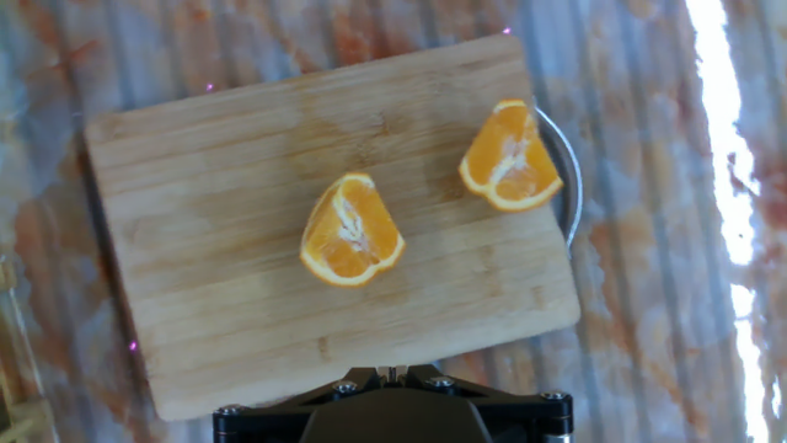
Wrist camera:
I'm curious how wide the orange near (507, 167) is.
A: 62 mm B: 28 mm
A: 62 mm
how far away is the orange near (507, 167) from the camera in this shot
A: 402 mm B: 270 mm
A: 402 mm
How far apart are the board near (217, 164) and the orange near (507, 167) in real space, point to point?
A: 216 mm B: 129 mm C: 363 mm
A: 216 mm
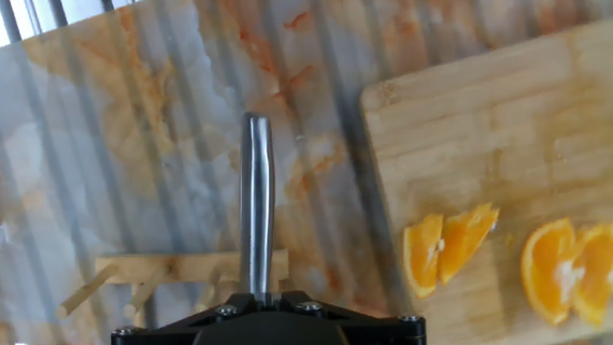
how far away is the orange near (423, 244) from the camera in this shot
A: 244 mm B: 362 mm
B: 362 mm
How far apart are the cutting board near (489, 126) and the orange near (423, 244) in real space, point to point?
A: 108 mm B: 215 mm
A: 108 mm
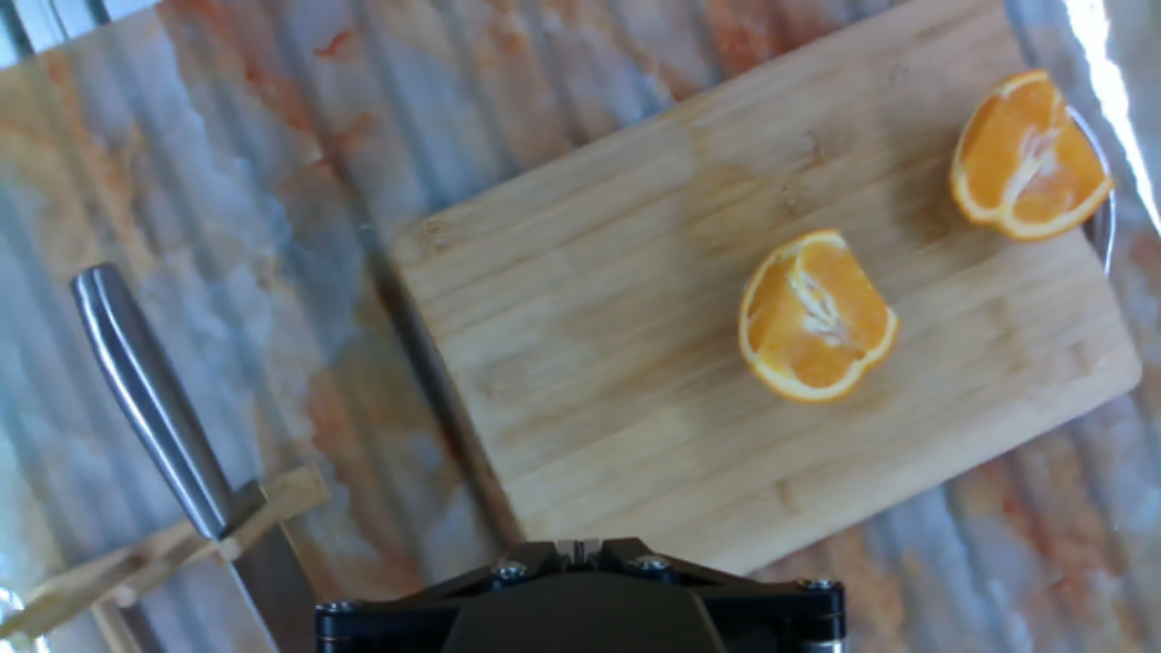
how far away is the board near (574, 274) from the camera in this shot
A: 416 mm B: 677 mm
A: 416 mm
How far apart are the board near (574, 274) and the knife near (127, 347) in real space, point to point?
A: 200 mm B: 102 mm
A: 200 mm
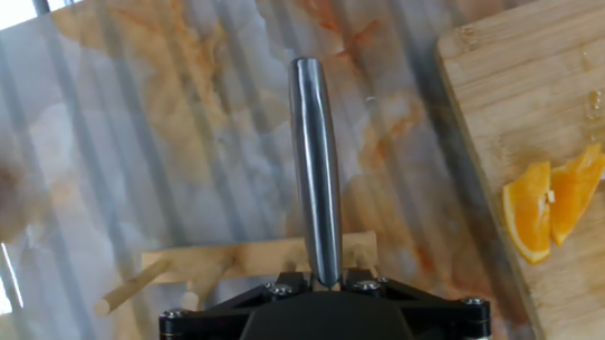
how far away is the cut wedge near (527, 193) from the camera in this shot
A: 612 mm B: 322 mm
B: 322 mm
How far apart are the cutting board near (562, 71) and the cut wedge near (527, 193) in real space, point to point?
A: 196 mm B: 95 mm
B: 95 mm
